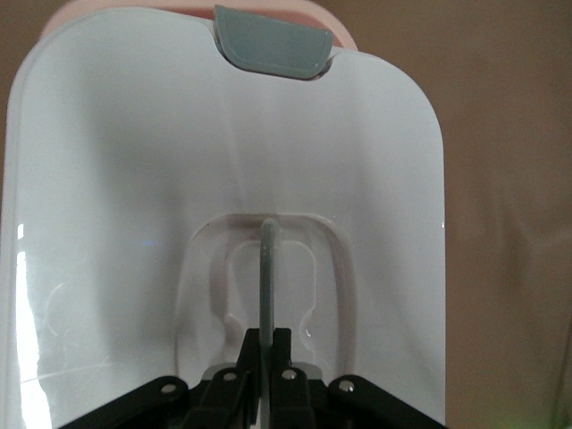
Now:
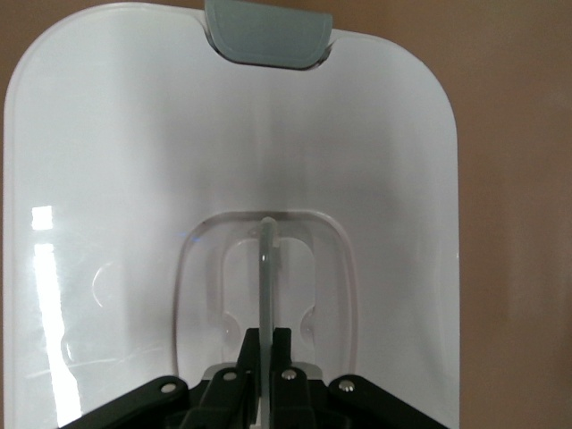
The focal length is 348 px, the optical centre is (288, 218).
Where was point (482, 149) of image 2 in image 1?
hidden
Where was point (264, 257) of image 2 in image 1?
moved
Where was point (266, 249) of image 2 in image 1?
moved
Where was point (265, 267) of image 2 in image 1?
moved
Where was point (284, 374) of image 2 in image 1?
on the gripper
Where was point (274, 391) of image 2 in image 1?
on the gripper
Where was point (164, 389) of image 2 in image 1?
on the gripper
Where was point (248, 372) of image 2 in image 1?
on the gripper
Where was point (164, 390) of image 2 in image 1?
on the gripper
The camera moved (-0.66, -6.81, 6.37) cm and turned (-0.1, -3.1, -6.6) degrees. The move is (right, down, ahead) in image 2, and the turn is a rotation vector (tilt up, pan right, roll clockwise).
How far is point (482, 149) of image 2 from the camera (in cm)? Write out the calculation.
Same point in image 1: hidden, so can't triangulate
Depth by eye ≈ 39.8 cm
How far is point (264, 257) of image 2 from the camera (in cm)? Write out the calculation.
Same point in image 1: it moved, so can't triangulate
Depth by eye ≈ 17.4 cm
